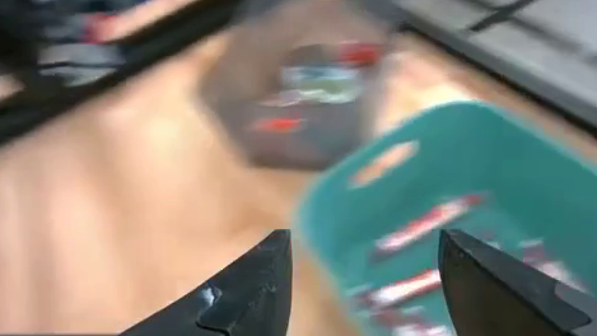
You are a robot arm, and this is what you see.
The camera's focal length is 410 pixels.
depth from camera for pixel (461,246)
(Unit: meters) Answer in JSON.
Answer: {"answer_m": 0.091}
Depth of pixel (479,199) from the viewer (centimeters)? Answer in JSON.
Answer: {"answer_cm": 27.9}
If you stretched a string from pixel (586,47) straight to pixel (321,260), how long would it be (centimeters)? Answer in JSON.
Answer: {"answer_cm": 173.9}
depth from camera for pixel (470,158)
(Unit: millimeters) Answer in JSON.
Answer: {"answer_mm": 270}
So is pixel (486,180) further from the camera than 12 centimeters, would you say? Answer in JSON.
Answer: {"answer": true}
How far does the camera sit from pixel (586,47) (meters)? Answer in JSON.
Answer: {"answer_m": 1.485}
